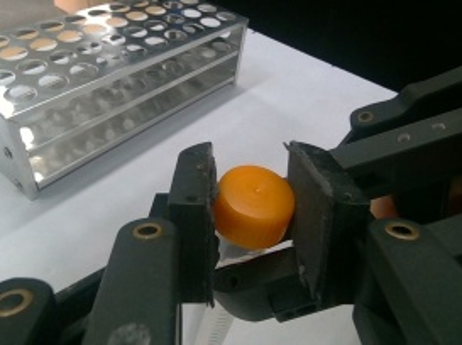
In this picture, how far from the camera is the orange-capped tube at (254, 205), in mm? Format: JSON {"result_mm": 89}
the orange-capped tube at (254, 205) how wide
Answer in mm. Format: JSON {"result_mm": 19}
